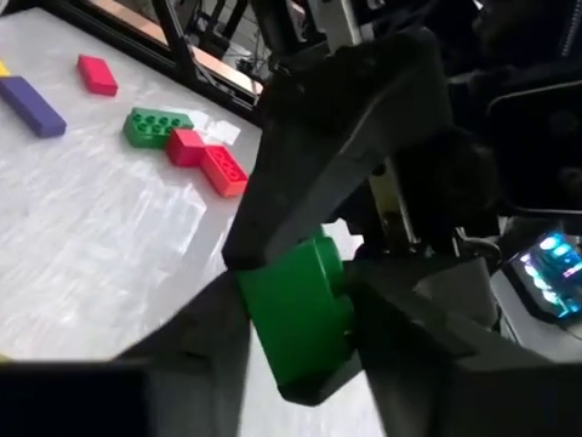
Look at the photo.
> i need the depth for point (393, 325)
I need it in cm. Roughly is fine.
8
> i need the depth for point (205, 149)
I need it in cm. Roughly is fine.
43
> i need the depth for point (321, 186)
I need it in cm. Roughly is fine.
10
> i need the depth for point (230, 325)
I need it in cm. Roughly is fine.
8
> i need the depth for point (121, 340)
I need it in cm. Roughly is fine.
26
